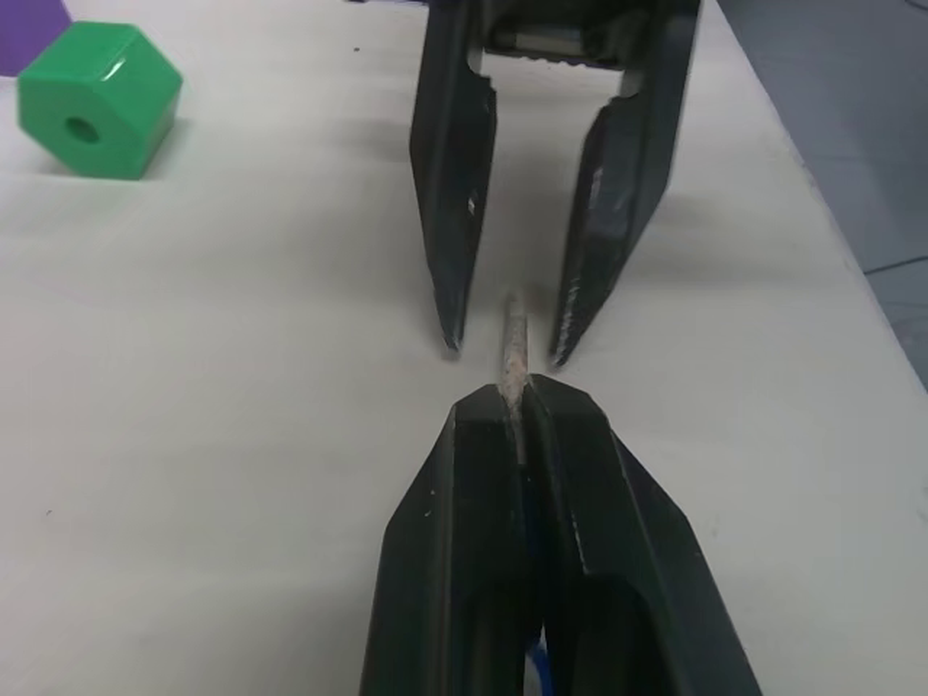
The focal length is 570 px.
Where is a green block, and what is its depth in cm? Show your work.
Pixel: (97, 94)
Endpoints: (55, 155), (149, 42)
Apparent span = √((149 - 55)² + (155 - 42)²) = 147 px
True span ≈ 4.0 cm
Depth = focal length · true span / apparent span = 570 · 4.0 / 147 = 15.5 cm
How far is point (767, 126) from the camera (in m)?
0.19
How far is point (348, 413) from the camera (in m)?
0.12
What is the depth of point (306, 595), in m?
0.09
